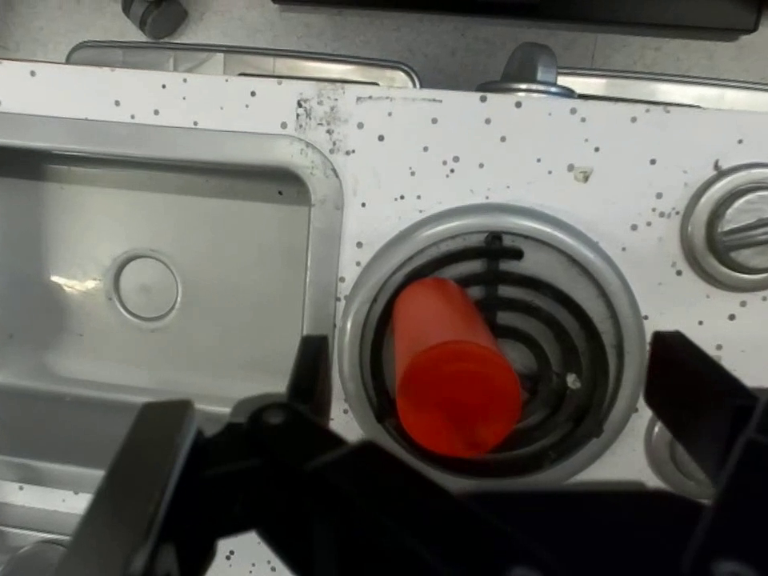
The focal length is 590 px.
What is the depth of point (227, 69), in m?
0.39
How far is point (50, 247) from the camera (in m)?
0.35
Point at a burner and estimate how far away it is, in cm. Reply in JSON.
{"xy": [538, 277], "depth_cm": 25.0}
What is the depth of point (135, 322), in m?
0.35
